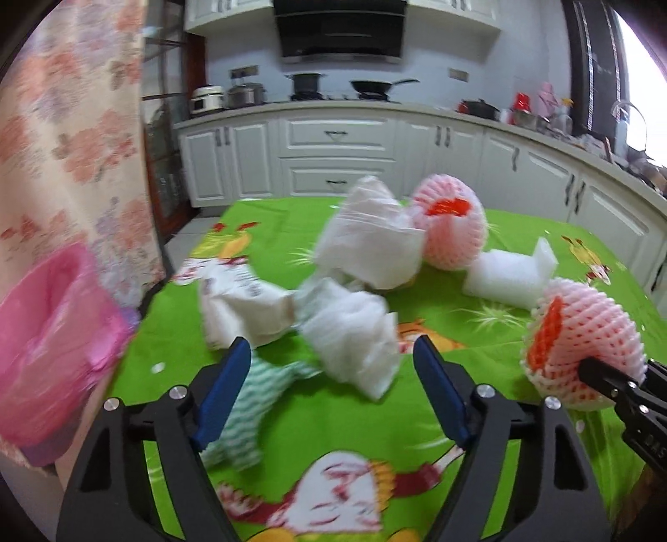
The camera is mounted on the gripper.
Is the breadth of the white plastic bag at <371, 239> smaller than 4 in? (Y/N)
Y.

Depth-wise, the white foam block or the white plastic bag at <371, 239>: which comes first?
The white plastic bag.

